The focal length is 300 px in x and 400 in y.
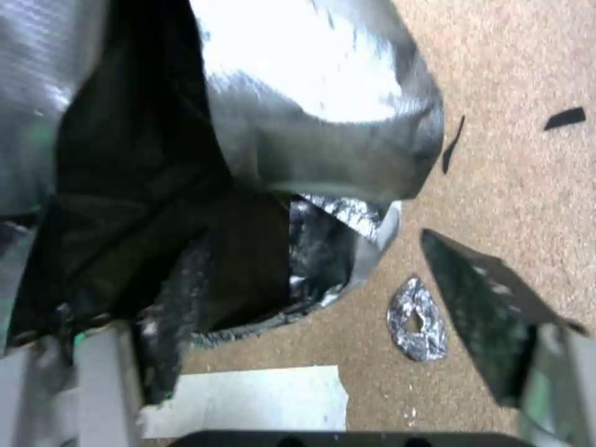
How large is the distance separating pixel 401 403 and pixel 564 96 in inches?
12.10

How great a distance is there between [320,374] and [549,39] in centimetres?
38.7

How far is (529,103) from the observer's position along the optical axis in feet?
1.097

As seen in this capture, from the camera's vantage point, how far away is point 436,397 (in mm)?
316

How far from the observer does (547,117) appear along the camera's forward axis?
1.075 feet

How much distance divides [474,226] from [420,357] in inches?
4.84

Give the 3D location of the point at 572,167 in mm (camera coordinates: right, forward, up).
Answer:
(288, 315, 47)

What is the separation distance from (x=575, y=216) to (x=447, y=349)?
6.50 inches

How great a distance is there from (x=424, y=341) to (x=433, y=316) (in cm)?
2.3

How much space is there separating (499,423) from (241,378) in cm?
27.8

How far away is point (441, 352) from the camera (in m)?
0.321

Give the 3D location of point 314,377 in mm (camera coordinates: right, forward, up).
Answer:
(18, 343, -128)

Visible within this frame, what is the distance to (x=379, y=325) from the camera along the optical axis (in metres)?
0.340

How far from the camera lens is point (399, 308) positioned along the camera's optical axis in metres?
0.337

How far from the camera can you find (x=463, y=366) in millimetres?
315

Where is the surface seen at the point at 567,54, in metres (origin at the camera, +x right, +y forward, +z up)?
(0.298, 0.333, 0.144)

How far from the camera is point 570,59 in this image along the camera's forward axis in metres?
0.332

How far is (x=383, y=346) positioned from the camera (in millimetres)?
336
